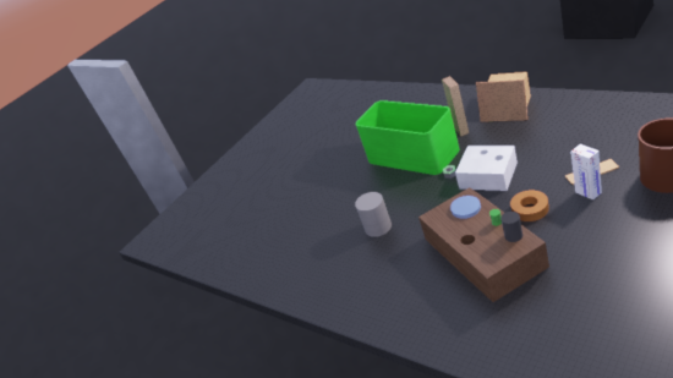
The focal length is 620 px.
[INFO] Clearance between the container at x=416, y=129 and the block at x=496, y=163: 47 millimetres
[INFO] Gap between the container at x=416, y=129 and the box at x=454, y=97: 38 millimetres
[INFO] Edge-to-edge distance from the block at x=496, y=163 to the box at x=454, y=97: 107 millimetres
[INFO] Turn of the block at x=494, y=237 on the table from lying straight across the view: 64 degrees
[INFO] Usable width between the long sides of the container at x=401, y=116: 97 millimetres
